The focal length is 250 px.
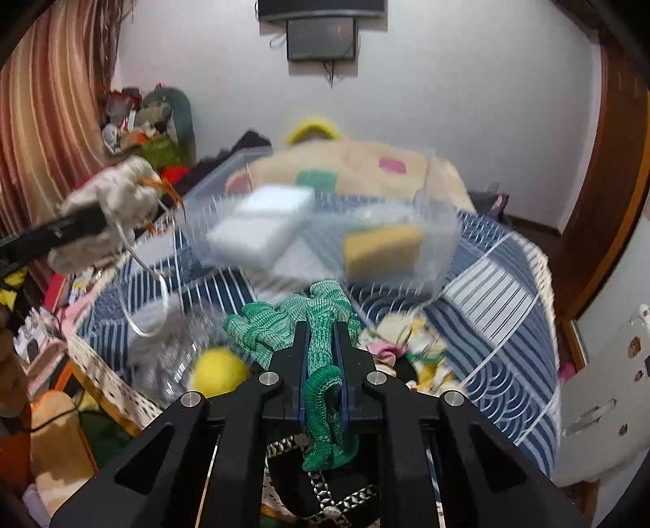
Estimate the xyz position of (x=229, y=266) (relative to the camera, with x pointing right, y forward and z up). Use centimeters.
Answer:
(-9.3, 25.2, 0.4)

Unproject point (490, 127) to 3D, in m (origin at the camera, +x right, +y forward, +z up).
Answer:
(1.102, 1.128, 0.913)

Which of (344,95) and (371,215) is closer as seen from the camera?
(371,215)

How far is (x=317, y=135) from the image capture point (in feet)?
4.687

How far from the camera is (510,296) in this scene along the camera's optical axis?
0.591ft

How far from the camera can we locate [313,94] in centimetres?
125.7

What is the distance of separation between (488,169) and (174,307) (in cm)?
185.9

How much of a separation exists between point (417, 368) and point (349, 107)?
155.3 centimetres

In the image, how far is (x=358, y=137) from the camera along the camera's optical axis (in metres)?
1.408

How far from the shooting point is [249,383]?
0.074 metres

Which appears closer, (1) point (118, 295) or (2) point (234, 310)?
(2) point (234, 310)

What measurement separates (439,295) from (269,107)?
1.613 m

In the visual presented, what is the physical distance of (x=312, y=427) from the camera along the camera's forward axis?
85mm

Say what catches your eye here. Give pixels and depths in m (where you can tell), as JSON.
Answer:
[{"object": "yellow ball", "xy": [219, 369], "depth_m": 0.134}, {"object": "clear plastic box", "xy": [438, 243]}, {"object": "green mesh scrubber", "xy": [293, 318]}, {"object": "yellow sponge", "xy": [382, 247], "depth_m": 0.179}, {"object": "floral cloth", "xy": [410, 345], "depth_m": 0.147}, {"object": "white sponge", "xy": [264, 219], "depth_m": 0.188}]

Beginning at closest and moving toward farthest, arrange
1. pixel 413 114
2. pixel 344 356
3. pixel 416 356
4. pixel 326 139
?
pixel 344 356
pixel 416 356
pixel 413 114
pixel 326 139

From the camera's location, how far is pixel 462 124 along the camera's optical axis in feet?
3.869

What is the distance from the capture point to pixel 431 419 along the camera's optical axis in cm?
6.1

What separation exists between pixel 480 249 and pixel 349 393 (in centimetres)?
23.4
